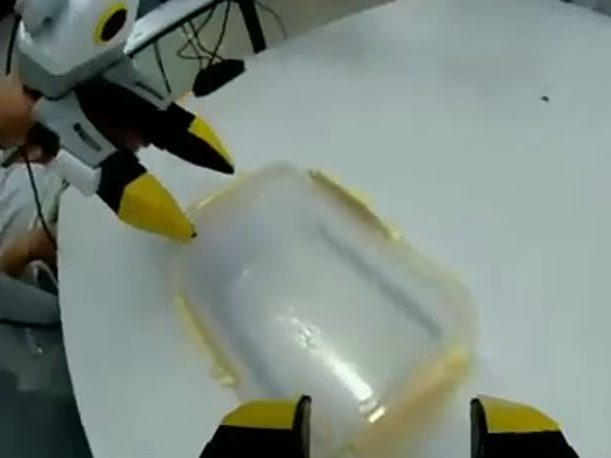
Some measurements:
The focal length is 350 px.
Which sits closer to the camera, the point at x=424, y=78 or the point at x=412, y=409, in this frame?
The point at x=412, y=409.

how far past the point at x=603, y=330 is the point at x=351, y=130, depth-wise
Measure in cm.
19.8 cm.

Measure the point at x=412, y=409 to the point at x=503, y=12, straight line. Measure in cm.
74.7 cm.

